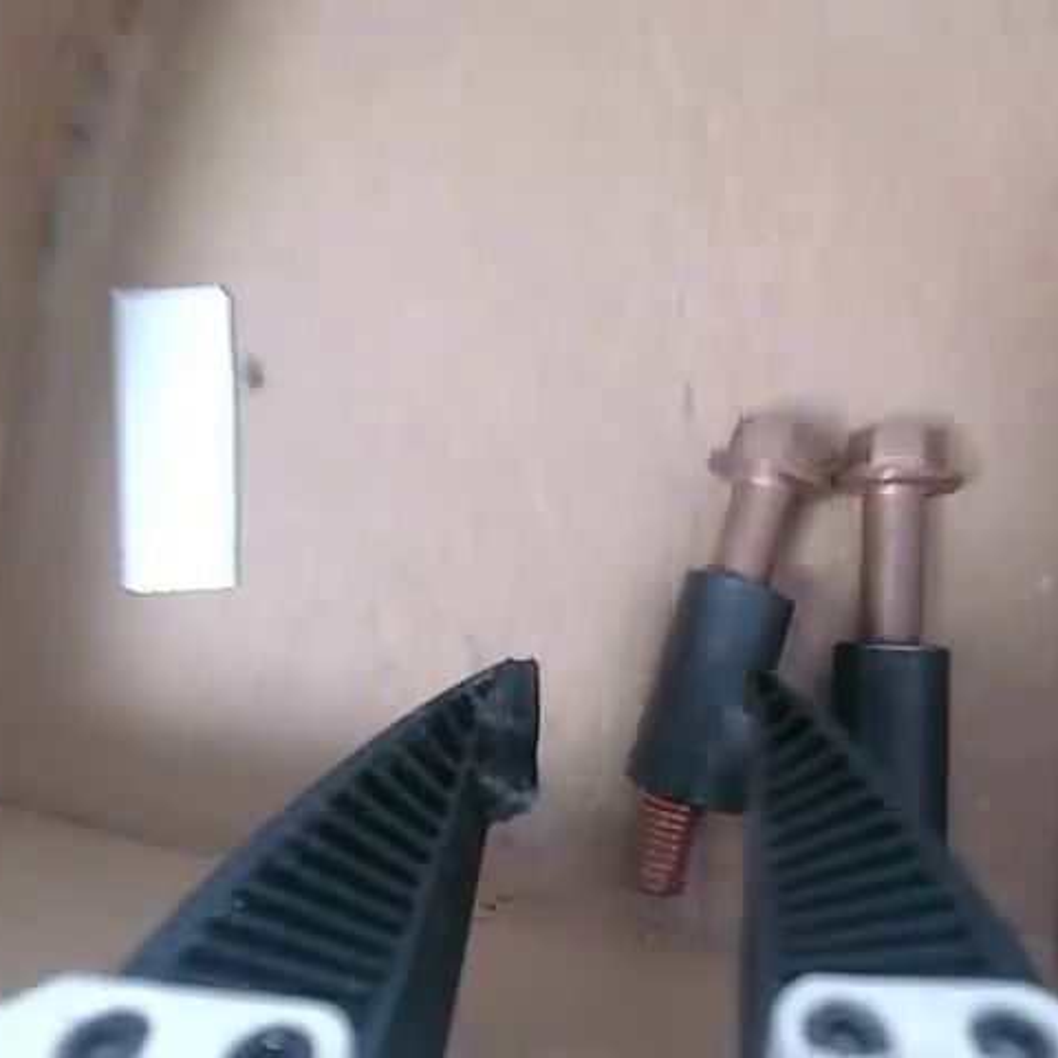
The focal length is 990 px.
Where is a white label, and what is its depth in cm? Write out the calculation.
Position in the image: (175, 437)
Endpoints: (172, 287), (181, 589)
Apparent span = √((181 − 172)² + (589 − 287)²) = 302 px
Actual span ≈ 5.2 cm
Depth = focal length × actual span ÷ apparent span = 990 × 5.2 ÷ 302 = 17.0 cm
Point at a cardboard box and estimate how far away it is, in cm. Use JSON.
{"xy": [450, 199], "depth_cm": 17.6}
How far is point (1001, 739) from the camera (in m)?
0.17
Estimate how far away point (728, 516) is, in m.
0.16
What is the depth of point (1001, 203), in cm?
18.0
